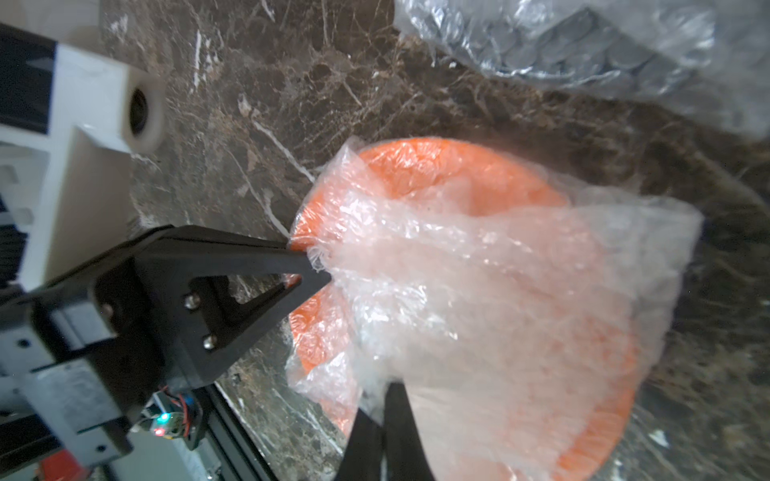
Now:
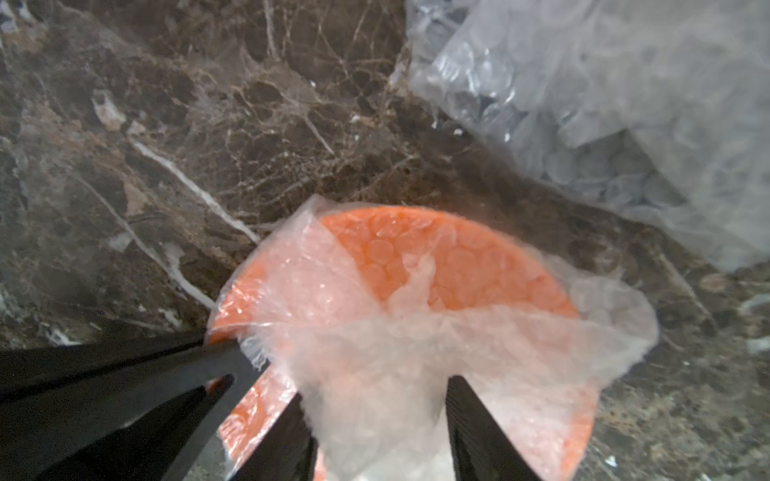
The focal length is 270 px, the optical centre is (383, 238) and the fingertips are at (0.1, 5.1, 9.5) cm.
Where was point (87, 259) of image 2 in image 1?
[227, 203]
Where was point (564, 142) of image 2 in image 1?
[526, 35]
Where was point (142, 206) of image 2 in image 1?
[255, 164]
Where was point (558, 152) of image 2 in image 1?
[523, 46]
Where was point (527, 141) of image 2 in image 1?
[483, 40]
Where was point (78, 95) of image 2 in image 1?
[232, 99]
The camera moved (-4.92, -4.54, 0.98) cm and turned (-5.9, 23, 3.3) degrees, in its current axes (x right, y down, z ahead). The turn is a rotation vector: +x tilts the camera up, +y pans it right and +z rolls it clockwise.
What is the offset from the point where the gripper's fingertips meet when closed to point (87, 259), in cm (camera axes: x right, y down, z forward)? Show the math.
Same point in image 1: (227, 203)
Lens distortion: small
With the camera's turn undone = (227, 203) rotated by (5.9, -23, -3.3) degrees = (13, 169)
Shift in y = 169 - 259 = -90 px
Pixels from centre = 169 - 238 = -69 px
Depth = (focal length × move down - pixels from centre × move ahead) / shift = (270 × (-4.54) - (-69) × 0.98) / (-90) = (-1225.8 - (-67.62)) / (-90) = -1158.18 / (-90) = 12.9 cm
Right of the camera = (x - centre x) × depth / focal length = (87 - 383) × 12.9 / 270 = -14.1 cm
Down from the camera = (y - centre y) × depth / focal length = (259 - 238) × 12.9 / 270 = 1.0 cm
Offset = (right, down, depth) - fingertips = (-14.1, 1.0, 12.9) - (0.1, 5.1, 9.5) = (-14.2, -4.1, 3.4) cm
Is that point where the fingertips would close? no
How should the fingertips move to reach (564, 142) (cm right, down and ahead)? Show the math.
Same point in image 1: (526, 35)
Lens distortion: small
With the camera's turn undone = (526, 35) rotated by (5.9, -23, -3.3) degrees = (401, 10)
Shift in x = 401 - 564 = -163 px
Pixels from centre = 401 - 383 = 18 px
Depth = (focal length × move right - pixels from centre × move ahead) / shift = (270 × (-4.92) - 18 × 0.98) / (-163) = (-1328.4 - 17.64) / (-163) = -1346.04 / (-163) = 8.3 cm
Right of the camera ≈ 5.6 cm
Down from the camera ≈ -2.8 cm
Offset = (right, down, depth) - fingertips = (5.6, -2.8, 8.3) - (0.1, 5.1, 9.5) = (5.5, -7.9, -1.2) cm
Is that point where the fingertips would close? no
